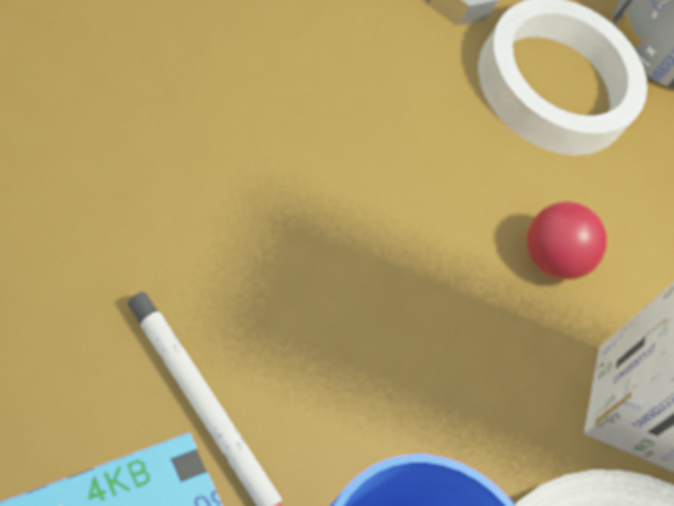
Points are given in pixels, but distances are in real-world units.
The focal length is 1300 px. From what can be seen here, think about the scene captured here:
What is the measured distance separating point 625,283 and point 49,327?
0.322 meters

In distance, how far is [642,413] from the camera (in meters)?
0.650

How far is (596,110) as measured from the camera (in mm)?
797

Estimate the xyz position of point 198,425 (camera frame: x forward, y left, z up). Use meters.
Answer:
(0.617, 0.065, -0.081)

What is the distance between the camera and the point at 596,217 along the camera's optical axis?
70.1cm

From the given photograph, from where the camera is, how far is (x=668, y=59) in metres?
0.800

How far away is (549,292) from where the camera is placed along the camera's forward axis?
0.719 meters

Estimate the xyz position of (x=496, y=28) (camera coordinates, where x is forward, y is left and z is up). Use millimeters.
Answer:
(770, -95, 133)

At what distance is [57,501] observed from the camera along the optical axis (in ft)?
1.333

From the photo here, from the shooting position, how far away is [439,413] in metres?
0.661

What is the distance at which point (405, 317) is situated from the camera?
0.682 meters

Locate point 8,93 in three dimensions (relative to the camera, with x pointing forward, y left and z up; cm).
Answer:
(67.1, 17.1, 8.3)

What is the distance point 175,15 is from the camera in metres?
0.730
